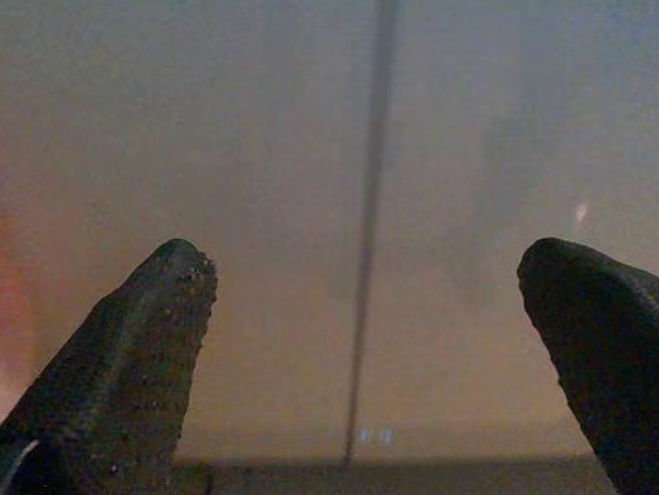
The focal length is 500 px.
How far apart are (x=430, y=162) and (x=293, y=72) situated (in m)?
0.102

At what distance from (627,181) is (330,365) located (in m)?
0.302

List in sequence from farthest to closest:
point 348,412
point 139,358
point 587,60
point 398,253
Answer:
point 348,412, point 398,253, point 587,60, point 139,358

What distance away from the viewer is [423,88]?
0.268 metres

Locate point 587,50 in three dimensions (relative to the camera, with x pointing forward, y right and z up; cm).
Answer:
(25.1, 13.2, 10.1)

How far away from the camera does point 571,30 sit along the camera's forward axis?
0.796ft

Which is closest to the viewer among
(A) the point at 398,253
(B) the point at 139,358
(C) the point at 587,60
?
(B) the point at 139,358

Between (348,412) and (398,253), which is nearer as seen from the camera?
(398,253)

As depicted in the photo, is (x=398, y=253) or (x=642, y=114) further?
(x=398, y=253)

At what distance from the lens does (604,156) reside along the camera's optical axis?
301 millimetres

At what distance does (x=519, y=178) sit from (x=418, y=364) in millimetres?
237

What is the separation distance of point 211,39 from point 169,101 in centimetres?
4.5

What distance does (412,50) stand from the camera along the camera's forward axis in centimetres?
25.1

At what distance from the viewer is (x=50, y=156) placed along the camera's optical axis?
295mm

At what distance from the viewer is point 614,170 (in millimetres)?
309

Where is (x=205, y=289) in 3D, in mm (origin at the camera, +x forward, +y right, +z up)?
(96, -24, -8)

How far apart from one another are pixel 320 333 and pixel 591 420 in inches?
14.79

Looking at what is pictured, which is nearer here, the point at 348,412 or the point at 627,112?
the point at 627,112

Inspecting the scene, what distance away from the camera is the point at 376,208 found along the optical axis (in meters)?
0.334

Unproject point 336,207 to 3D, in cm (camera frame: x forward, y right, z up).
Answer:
(33.4, 0.5, 2.7)

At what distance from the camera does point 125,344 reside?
0.067 meters

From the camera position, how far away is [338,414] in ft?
1.899

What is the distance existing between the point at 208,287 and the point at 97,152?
237mm
